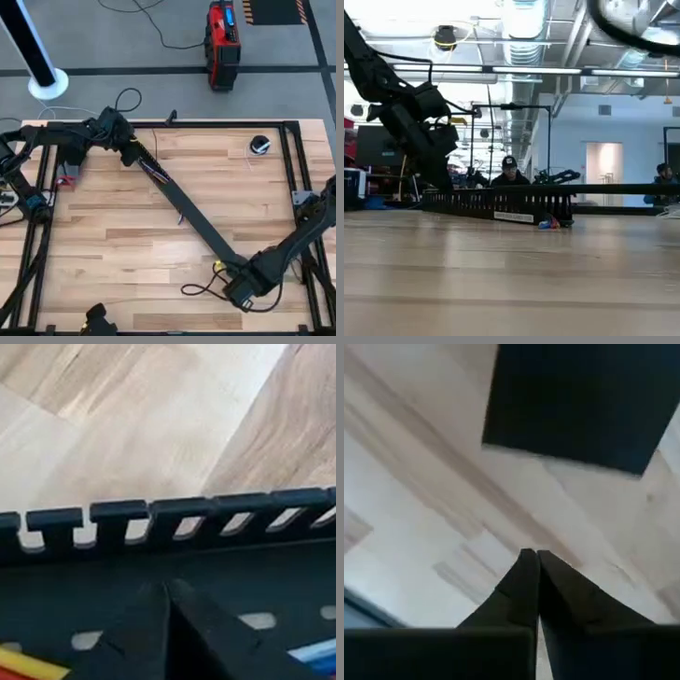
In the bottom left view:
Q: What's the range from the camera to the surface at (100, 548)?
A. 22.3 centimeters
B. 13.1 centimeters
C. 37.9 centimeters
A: B.
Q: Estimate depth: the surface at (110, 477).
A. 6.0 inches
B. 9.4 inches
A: A.
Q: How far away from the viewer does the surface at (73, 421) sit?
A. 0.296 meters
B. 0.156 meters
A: B.
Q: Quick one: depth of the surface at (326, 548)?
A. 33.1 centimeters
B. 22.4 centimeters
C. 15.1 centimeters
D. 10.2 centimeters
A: C.
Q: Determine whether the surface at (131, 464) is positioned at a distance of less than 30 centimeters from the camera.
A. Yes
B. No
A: A.
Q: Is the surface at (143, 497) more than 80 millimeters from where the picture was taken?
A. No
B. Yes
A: B.
